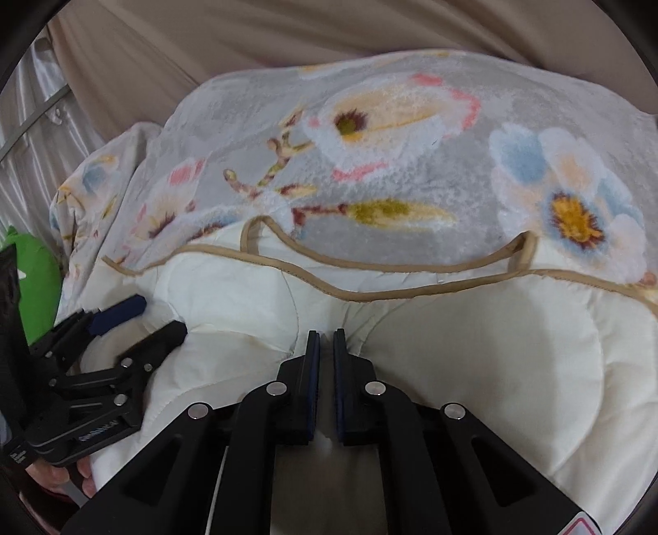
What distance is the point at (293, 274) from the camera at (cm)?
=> The depth is 14.5 centimeters.
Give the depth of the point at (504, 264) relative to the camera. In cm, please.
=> It's roughly 11.4 centimeters from the lens.
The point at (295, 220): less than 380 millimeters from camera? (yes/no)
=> Yes.
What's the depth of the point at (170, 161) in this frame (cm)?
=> It's roughly 33.9 centimeters from the lens.
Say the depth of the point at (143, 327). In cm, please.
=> Maybe 15.0 centimeters.
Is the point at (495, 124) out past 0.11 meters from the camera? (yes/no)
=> Yes.
